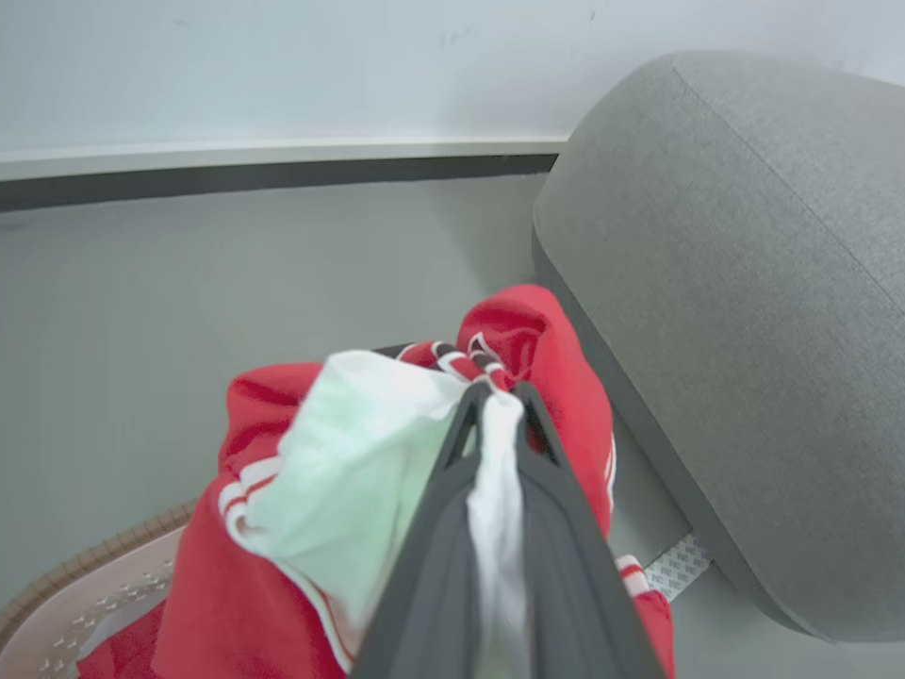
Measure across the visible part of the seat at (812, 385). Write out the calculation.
Physical span ≈ 52.3 cm
Edges: (812, 68), (812, 635)
Span in pixels = 635 − 68 = 567 px
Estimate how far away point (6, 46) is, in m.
0.36
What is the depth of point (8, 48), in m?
0.36
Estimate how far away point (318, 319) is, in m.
0.52
